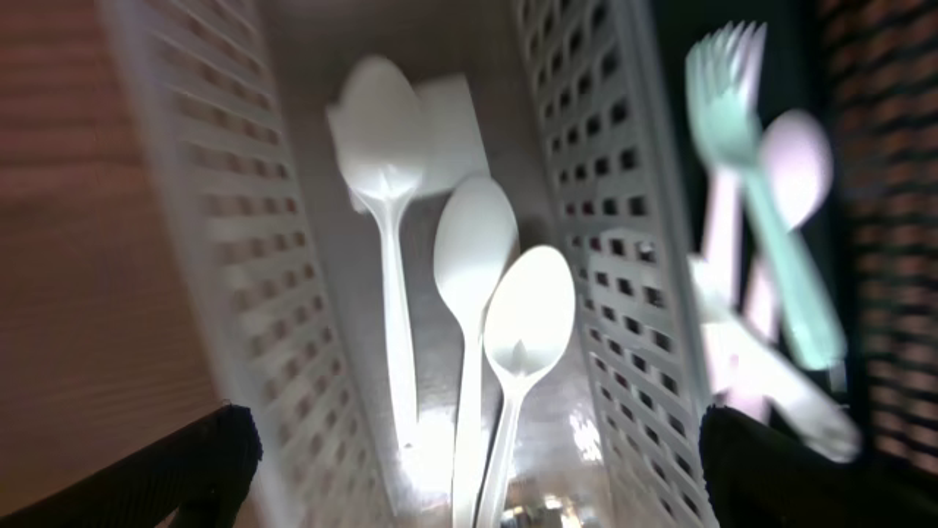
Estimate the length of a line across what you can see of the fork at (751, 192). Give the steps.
True span ≈ 15.7 cm
Endpoints: (699, 43), (813, 368)
Span in the image = √((813 − 699)² + (368 − 43)²) = 344 px
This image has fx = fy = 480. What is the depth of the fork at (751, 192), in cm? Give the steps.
Depth = focal length × true span / span in the image = 480 × 15.7 / 344 = 21.9 cm
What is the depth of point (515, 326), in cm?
21.5
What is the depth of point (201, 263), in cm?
11.9
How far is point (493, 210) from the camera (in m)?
0.208
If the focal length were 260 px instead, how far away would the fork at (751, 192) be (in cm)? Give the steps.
Depth = focal length × true span / span in the image = 260 × 15.7 / 344 = 11.9 cm
